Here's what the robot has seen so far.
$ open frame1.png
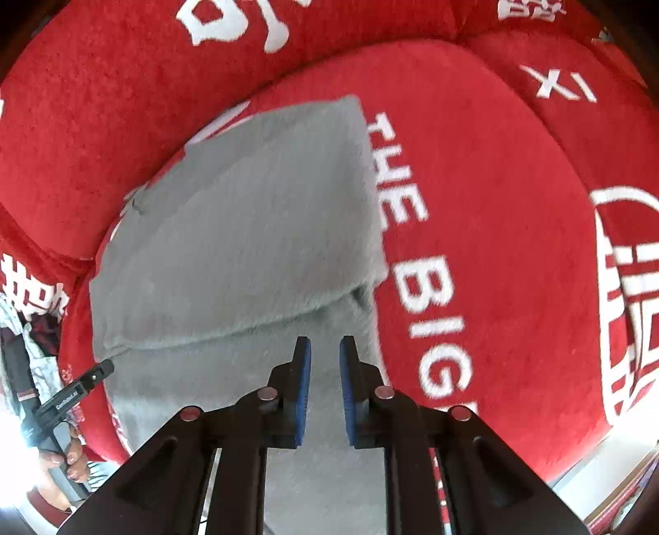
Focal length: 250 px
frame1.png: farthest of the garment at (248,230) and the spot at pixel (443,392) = garment at (248,230)
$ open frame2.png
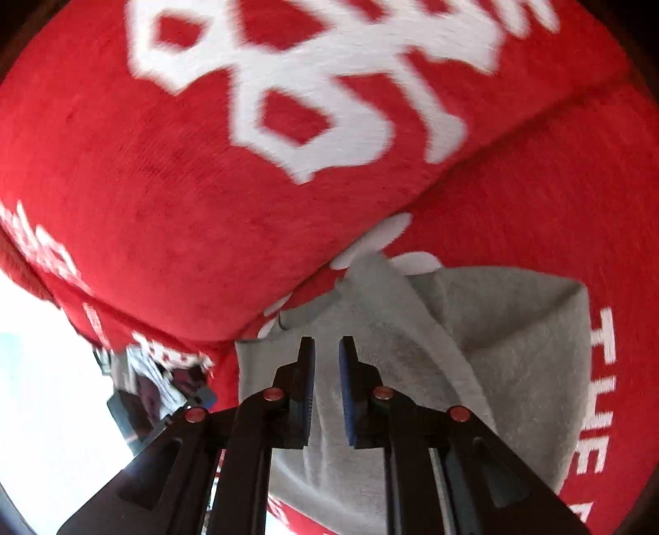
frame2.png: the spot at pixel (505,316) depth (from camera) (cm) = 10.9
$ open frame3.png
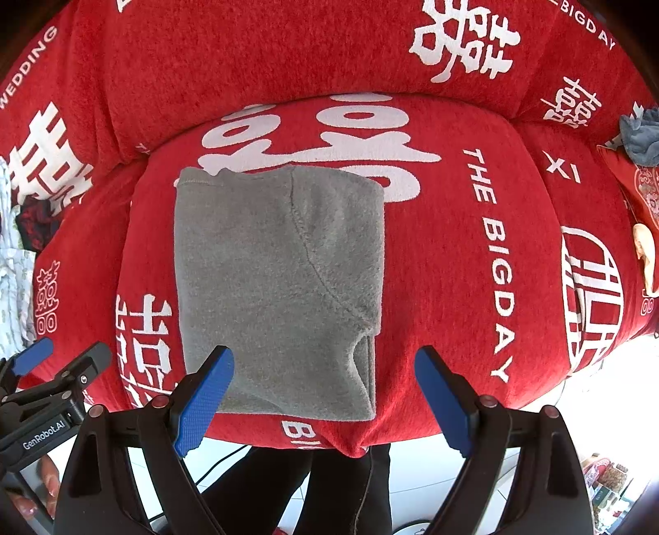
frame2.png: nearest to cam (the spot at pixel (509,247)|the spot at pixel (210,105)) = spot at pixel (210,105)
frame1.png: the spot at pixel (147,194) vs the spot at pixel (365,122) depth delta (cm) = 10.9
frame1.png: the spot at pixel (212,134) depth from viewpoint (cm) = 23.9
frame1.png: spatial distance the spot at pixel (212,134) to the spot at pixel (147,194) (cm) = 12.2
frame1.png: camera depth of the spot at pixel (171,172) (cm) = 24.6
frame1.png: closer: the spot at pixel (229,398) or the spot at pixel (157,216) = spot at pixel (229,398)
